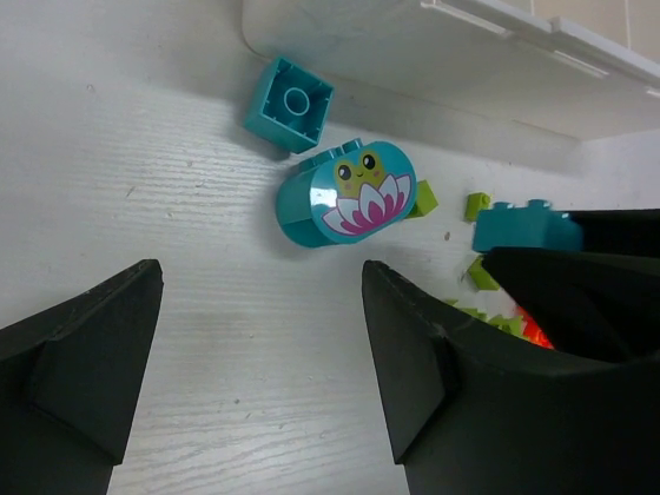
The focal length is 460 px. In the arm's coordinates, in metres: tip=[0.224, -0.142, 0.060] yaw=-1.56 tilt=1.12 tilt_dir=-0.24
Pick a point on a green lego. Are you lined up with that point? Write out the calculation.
Green lego: pixel (477, 200)
Where the gripper would land if lowered vertically: (213, 276)
Gap right in the picture ≈ 0.161 m
Gap up in the picture ≈ 0.046 m
Picture right, in the arm's axes = (cos(yaw), sin(yaw)) = (cos(-1.56), sin(-1.56)) = (0.011, -1.000)
Picture up, in the arm's axes = (-sin(yaw), cos(yaw)) = (1.000, 0.011)
Move = gap right * picture right + gap up * picture up = 0.161 * (0.011, -1.000) + 0.046 * (1.000, 0.011) = (0.048, -0.160) m
Goal = tip + move = (0.224, -0.142) + (0.048, -0.160) = (0.272, -0.302) m
Distance to move = sqrt(0.048^2 + (-0.160)^2) = 0.167 m
Lined up (within 0.02 m)? 0.167 >= 0.02, so no
